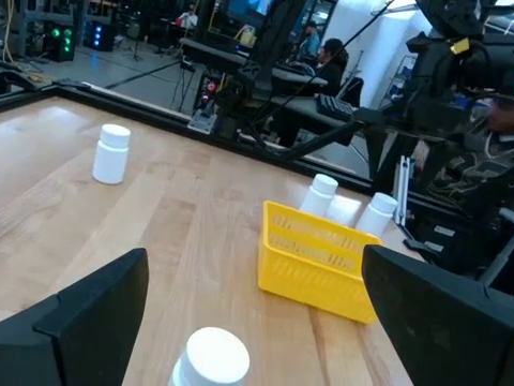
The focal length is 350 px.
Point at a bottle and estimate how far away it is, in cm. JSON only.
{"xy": [212, 365], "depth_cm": 17.7}
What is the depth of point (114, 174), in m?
0.44
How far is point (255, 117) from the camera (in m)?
0.72
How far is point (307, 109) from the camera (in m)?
1.02
